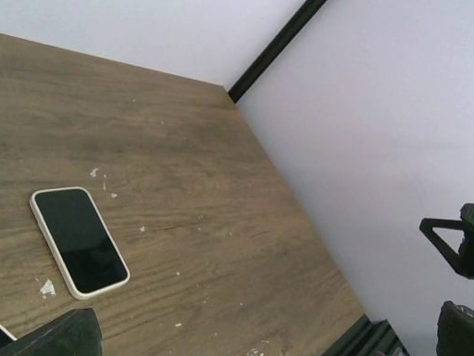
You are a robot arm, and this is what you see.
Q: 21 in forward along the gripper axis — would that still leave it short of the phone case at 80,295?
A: No
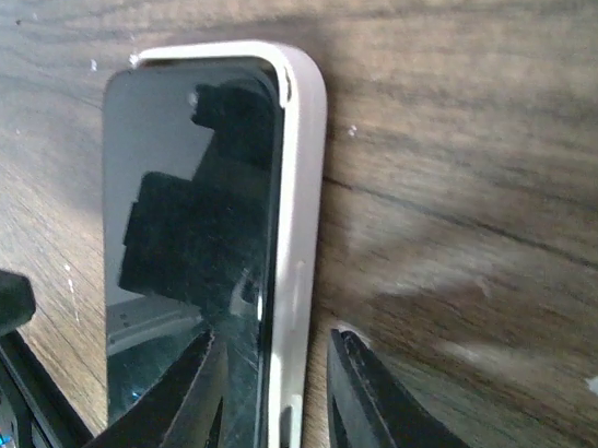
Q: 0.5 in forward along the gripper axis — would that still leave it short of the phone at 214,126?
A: Yes
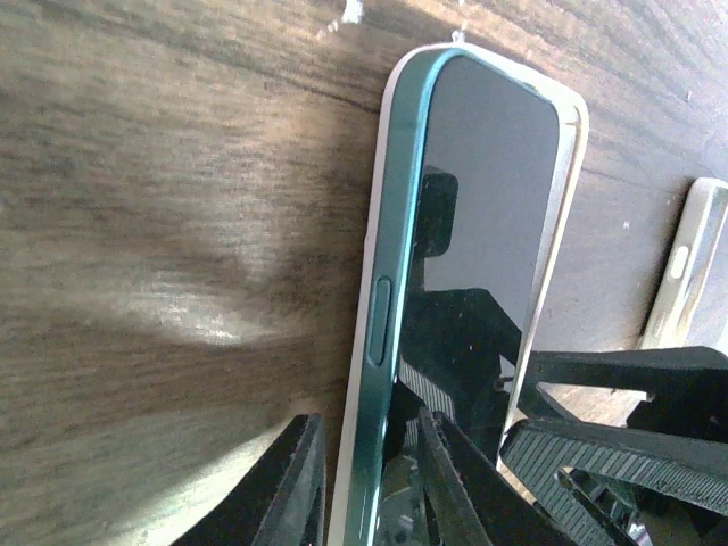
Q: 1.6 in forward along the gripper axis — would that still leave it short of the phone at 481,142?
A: No
